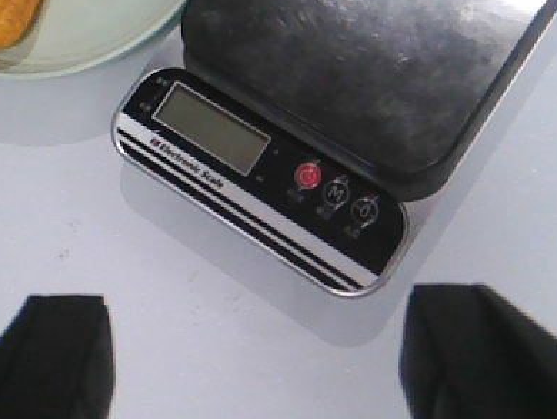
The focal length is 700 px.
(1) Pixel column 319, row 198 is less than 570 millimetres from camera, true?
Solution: Yes.
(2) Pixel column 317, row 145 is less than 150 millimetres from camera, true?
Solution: No.
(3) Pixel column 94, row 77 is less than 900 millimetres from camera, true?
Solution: Yes.
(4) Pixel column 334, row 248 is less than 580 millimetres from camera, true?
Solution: Yes.
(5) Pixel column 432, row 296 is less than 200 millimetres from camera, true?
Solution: Yes.
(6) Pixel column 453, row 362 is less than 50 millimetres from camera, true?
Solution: No.
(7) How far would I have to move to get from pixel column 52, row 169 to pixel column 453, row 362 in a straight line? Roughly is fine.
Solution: About 288 millimetres.
